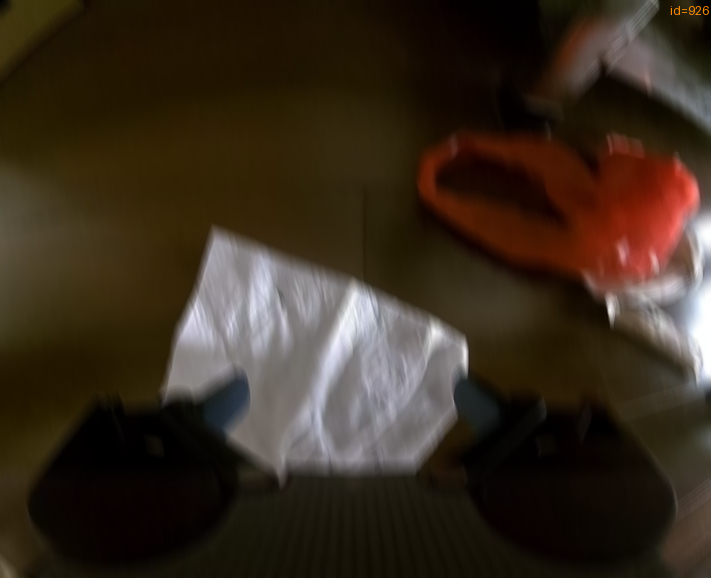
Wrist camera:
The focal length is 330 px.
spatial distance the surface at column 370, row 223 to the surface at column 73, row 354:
224 mm
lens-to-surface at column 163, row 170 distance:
175 mm
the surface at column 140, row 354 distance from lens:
173 mm
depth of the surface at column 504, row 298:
174 mm
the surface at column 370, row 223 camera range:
174 mm
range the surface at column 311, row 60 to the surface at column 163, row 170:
117 mm
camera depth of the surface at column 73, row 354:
174 mm
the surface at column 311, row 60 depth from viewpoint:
173 mm
